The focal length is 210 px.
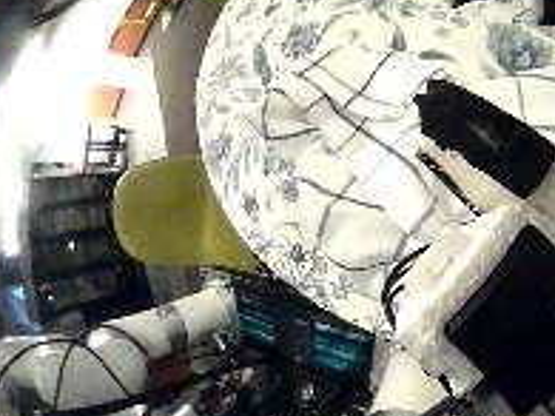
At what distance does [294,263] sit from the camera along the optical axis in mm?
287

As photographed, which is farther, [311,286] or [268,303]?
[268,303]

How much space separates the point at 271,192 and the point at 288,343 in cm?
30.6

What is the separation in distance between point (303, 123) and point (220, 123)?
242mm

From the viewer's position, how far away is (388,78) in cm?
16.7

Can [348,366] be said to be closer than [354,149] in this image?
No

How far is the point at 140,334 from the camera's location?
338 millimetres

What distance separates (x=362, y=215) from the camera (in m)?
0.14

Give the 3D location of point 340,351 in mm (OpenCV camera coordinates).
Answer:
(103, 255, 317)

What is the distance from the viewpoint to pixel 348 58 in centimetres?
19.2

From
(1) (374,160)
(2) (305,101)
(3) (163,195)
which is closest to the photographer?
(1) (374,160)

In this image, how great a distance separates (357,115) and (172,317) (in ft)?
1.54

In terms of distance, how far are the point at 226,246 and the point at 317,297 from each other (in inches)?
30.48

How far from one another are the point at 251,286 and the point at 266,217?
8.06 inches

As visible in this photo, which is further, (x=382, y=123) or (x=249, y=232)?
(x=249, y=232)

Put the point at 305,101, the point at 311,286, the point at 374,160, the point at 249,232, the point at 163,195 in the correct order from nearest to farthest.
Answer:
the point at 374,160, the point at 305,101, the point at 311,286, the point at 249,232, the point at 163,195

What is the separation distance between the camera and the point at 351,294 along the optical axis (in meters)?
0.23

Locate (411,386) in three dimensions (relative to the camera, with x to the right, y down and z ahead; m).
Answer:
(0.140, 0.196, 0.155)

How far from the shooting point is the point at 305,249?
274mm

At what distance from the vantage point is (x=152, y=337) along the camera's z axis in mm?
347

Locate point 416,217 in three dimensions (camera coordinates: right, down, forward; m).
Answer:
(0.080, 0.003, 0.108)

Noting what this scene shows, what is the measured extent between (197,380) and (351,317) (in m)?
0.29

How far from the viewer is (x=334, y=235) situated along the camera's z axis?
0.14 meters
